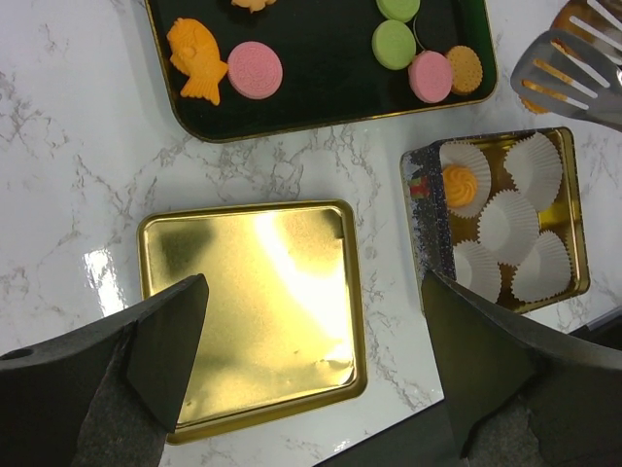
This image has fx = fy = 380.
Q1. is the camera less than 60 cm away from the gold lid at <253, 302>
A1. Yes

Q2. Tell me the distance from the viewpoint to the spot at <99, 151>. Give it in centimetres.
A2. 27.4

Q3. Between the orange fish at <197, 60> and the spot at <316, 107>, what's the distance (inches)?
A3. 4.0

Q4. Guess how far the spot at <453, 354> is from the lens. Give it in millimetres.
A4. 115

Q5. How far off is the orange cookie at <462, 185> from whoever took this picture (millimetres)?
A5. 361

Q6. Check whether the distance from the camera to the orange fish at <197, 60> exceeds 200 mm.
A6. Yes

